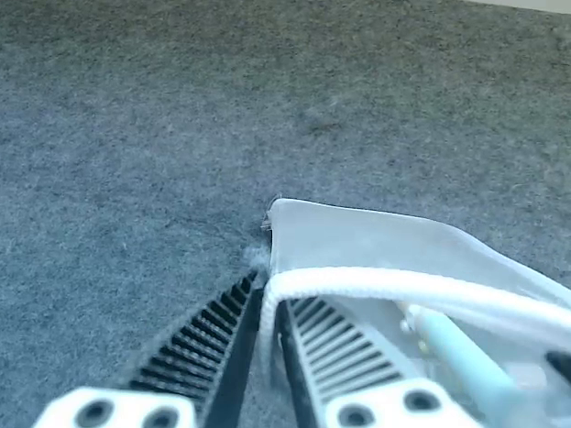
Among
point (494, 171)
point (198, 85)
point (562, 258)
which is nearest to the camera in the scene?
point (562, 258)

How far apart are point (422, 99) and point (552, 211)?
0.13 metres

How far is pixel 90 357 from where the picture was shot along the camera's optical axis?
27.1cm

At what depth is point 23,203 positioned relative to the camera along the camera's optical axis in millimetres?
327

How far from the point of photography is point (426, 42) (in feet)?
1.28

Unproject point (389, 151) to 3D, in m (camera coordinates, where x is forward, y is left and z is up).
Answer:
(0.336, -0.084, 0.050)

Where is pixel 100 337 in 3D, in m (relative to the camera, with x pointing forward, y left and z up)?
(0.277, 0.124, -0.083)

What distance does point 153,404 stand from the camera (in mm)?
71

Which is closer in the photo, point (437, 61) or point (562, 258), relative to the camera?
point (562, 258)

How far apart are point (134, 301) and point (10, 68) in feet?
0.91

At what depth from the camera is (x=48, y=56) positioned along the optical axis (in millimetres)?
401

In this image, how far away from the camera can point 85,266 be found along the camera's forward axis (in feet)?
0.99

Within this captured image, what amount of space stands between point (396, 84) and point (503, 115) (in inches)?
3.61

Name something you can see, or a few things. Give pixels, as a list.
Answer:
- pale blue pen [456, 354]

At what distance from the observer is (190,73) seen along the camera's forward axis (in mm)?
383

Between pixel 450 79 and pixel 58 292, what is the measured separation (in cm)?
36.0

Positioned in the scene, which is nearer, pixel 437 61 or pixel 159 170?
pixel 159 170

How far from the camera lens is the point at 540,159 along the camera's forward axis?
32.7 centimetres
